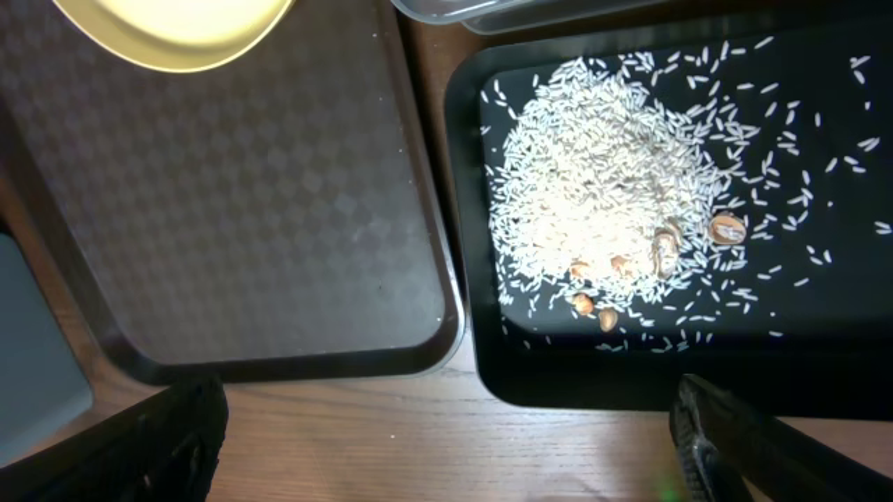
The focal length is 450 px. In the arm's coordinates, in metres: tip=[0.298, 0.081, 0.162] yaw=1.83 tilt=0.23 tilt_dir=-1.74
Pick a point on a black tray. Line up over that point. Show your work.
Black tray: pixel (807, 374)
Spot straight below the gripper: (507, 212)
Offset right in the image ~ 0.166 m
Offset up in the image ~ -0.077 m
Image right, in the arm's axes = (cos(yaw), sin(yaw)) = (cos(1.83), sin(1.83)) = (-0.256, 0.967)
Image up, in the arm's axes = (-sin(yaw), cos(yaw)) = (-0.967, -0.256)
Move = offset right * image right + offset up * image up = 0.166 * (-0.256, 0.967) + (-0.077) * (-0.967, -0.256) = (0.032, 0.180) m
New position = tip + move = (0.298, 0.081) + (0.032, 0.180) = (0.330, 0.261) m
Distance to move = sqrt(0.032**2 + 0.180**2) = 0.183 m
Lined up before the move (within 0.02 m)? 0.183 >= 0.02, so no
